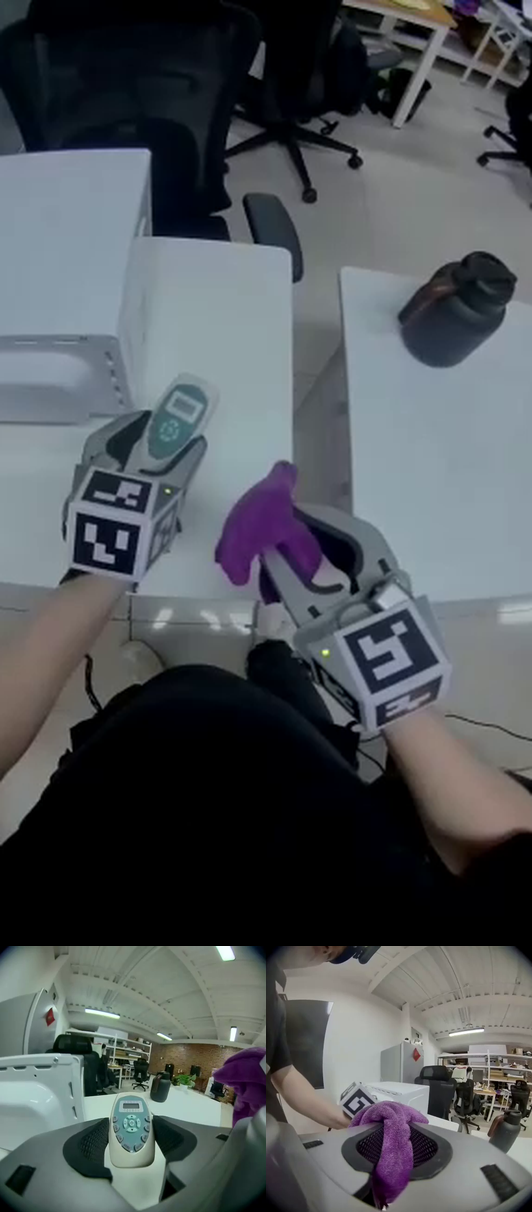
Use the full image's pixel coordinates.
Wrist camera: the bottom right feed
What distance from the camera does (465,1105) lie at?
44.52 inches

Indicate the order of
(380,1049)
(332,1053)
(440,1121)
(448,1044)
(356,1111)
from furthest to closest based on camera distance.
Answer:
(448,1044), (380,1049), (332,1053), (440,1121), (356,1111)

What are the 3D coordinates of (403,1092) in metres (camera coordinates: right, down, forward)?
(0.017, 0.061, 0.342)

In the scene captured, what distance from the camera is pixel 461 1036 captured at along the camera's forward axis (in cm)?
262.5

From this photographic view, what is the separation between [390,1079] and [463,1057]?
306.7 centimetres

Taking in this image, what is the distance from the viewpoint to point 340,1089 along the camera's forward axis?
91.0cm

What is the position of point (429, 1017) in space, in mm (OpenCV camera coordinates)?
(969, -1967, 2042)

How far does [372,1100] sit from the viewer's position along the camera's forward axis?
159 millimetres

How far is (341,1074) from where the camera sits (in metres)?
0.919

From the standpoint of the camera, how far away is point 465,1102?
114.4 cm

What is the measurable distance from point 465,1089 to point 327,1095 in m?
2.185

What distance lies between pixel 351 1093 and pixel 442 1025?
3445mm

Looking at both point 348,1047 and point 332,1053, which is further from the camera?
point 348,1047

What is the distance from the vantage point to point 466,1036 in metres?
2.456

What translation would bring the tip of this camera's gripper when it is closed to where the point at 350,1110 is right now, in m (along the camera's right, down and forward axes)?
(-0.091, 0.008, 0.033)

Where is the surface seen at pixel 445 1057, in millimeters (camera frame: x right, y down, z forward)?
(1991, -919, 2984)

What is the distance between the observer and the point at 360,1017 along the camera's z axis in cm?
101.1

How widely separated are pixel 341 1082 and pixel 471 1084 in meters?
1.976

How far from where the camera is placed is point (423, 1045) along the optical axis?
189.1cm

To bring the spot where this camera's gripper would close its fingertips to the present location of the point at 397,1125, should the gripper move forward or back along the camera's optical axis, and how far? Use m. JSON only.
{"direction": "back", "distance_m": 0.020}

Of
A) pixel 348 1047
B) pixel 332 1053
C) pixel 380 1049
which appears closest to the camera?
pixel 332 1053

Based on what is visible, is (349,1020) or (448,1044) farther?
(448,1044)

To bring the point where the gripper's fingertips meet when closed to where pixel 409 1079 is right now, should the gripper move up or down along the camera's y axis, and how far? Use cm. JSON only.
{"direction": "up", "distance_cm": 5.1}

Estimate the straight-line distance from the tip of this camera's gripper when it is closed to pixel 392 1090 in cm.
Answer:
27.9

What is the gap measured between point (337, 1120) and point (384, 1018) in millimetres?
1742

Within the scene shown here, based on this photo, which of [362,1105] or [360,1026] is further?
[360,1026]

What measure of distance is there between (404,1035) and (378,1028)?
1.984ft
